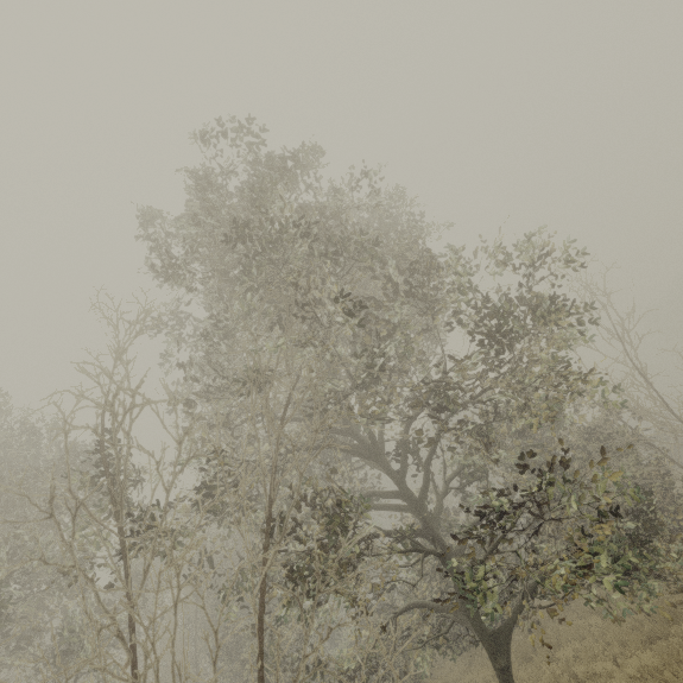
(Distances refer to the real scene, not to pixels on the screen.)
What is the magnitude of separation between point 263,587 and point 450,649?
10585mm

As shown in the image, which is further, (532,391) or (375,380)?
(375,380)

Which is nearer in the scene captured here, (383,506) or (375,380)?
(375,380)

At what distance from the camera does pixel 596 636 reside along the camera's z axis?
10552mm

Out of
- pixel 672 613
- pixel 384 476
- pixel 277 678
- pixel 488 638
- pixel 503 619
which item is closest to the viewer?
pixel 277 678

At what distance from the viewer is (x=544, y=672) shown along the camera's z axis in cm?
1030

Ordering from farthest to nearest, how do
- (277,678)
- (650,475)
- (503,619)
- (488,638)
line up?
(503,619)
(650,475)
(488,638)
(277,678)

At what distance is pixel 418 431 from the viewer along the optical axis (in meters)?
8.05

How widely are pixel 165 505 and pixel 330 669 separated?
16.4 meters

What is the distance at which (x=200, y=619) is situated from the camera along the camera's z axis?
56.2ft

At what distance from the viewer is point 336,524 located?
656cm

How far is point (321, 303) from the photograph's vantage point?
27.2 feet

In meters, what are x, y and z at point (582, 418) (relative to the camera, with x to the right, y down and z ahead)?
(4.35, 1.40, 6.79)

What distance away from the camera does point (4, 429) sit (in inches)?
492

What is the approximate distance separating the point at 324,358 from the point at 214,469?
3218 millimetres

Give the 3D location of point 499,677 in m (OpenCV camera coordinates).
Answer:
(3.25, 6.92, 7.67)

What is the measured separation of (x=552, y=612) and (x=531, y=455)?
7.30 ft

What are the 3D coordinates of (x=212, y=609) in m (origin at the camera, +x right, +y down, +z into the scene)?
(-6.03, 12.56, 17.61)

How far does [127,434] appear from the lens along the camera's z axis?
5902 millimetres

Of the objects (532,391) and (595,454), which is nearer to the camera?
(532,391)

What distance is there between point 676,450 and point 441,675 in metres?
20.3
